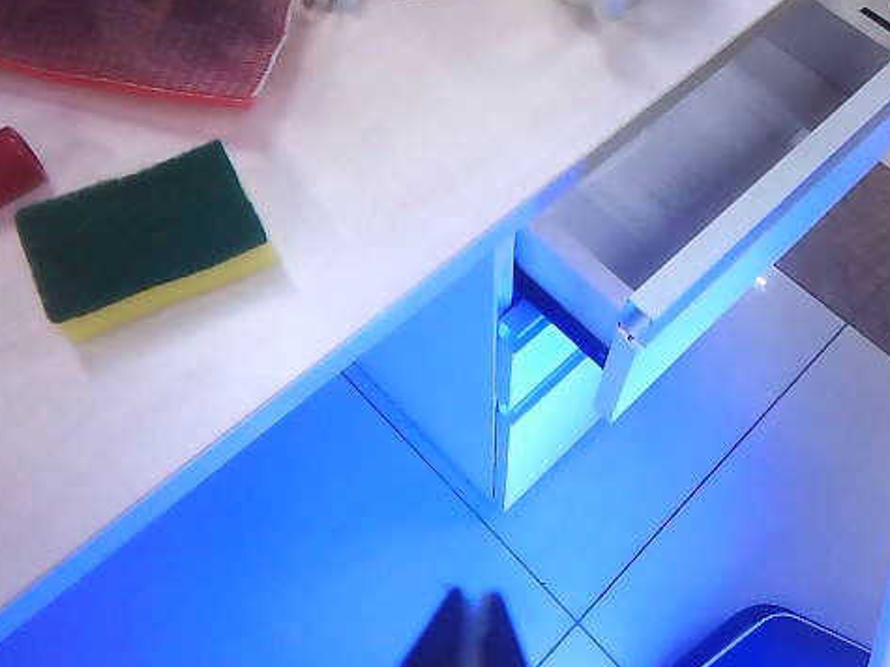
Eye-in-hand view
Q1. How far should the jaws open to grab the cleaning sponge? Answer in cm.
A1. 6.9 centimetres

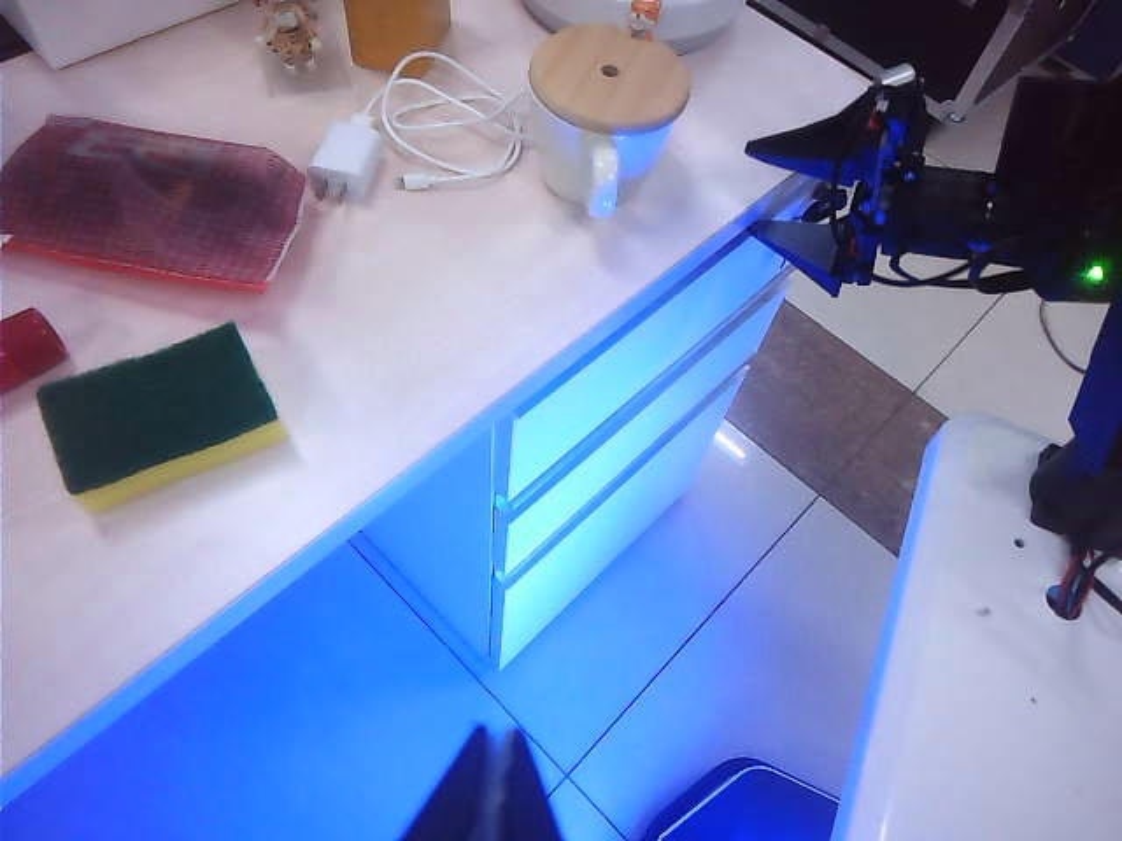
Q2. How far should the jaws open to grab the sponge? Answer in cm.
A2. 6.9 centimetres

